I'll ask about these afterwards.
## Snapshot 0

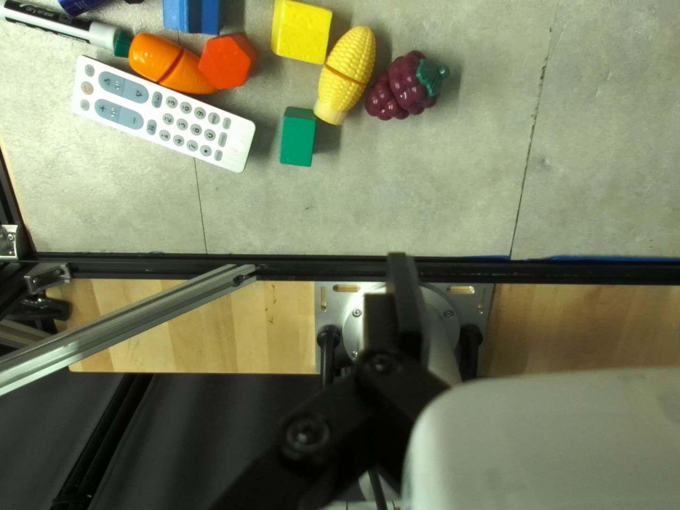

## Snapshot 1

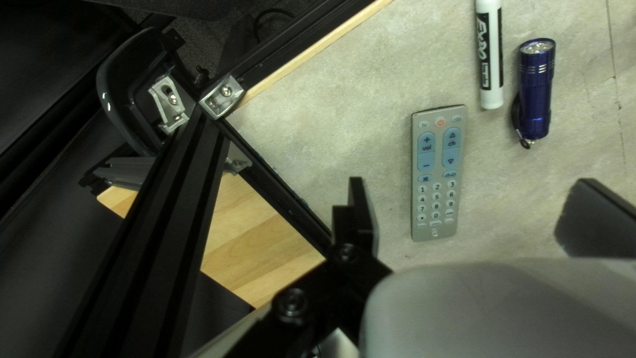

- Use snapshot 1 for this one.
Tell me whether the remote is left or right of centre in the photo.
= right
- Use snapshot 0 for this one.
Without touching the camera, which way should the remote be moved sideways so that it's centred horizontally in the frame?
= right
